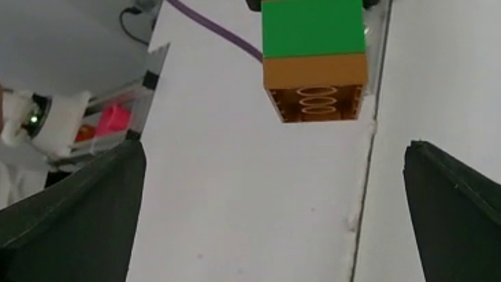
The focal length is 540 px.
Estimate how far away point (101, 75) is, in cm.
175.3
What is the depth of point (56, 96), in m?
1.154
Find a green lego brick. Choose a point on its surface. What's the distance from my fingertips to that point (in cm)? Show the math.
Where the fingertips would meet: at (273, 153), depth: about 14.9 cm
Green lego brick: at (299, 26), depth: about 16.8 cm
Ahead = object depth - fingertip depth = 16.8 - 14.9 = 1.9 cm
Right of the fingertips: about 0.8 cm
Down from the fingertips: about -3.7 cm
Distance = sqrt(ahead^2 + right^2 + down^2) = sqrt(1.9^2 + 0.8^2 + (-3.7)^2) = 4.2 cm
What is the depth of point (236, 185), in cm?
62.3
